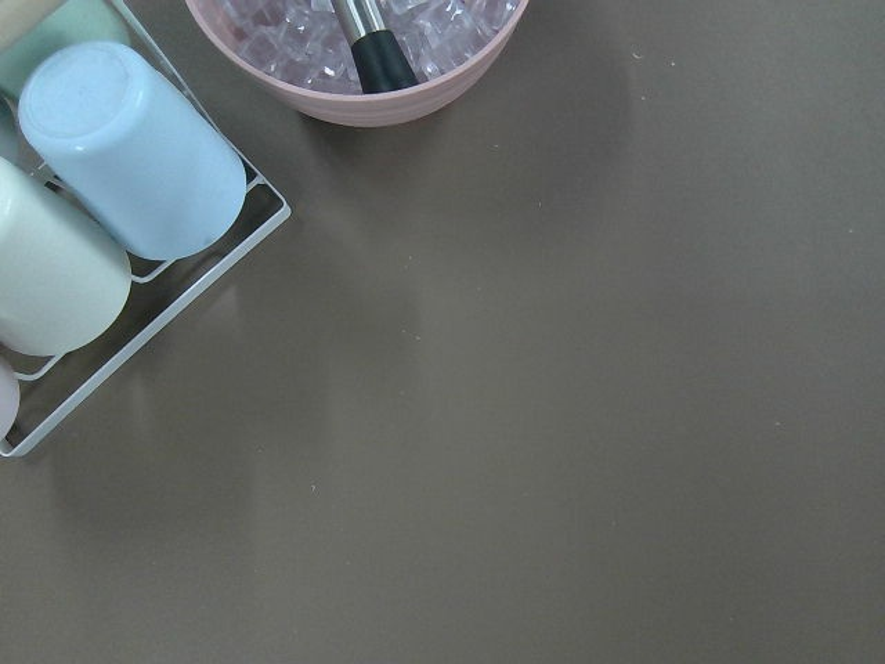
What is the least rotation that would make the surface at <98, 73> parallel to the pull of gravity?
~87 deg.
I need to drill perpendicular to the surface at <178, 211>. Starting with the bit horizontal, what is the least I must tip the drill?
~21 deg.
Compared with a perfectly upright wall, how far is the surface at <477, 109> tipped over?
~90 deg.
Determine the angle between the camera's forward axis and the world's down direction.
~9 deg.
